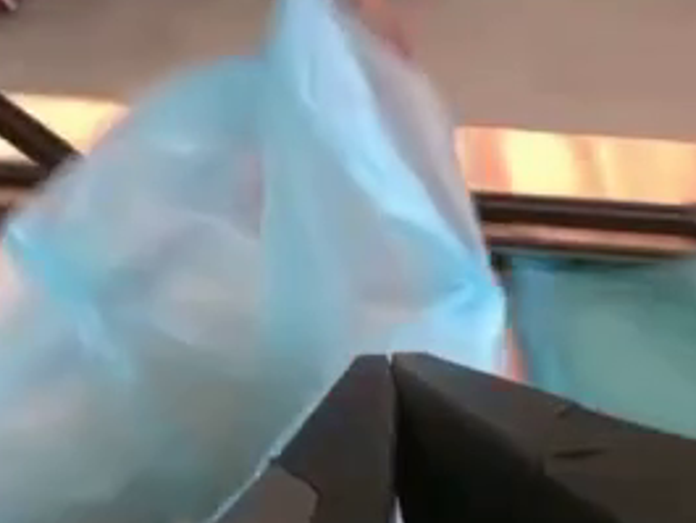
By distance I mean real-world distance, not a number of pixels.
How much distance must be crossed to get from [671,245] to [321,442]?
0.694m

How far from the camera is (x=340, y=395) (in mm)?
92

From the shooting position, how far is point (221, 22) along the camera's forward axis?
228.3 cm

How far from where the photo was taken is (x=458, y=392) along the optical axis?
87mm

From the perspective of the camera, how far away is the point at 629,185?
787mm

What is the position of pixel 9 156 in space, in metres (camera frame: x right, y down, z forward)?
(-0.308, -0.095, 0.754)

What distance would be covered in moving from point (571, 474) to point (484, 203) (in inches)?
27.05

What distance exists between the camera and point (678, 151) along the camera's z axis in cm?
83.3

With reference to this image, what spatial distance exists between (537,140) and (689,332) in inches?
10.02

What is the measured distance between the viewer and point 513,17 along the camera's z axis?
2431 mm

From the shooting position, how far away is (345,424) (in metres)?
0.083

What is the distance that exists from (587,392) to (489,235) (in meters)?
0.161

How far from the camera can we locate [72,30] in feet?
7.284

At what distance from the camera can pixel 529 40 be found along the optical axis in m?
2.352

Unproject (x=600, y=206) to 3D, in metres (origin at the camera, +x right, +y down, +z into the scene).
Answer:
(0.217, -0.048, 0.746)

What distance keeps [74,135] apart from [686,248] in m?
0.555

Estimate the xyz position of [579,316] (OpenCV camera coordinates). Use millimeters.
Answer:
(177, 42, 668)
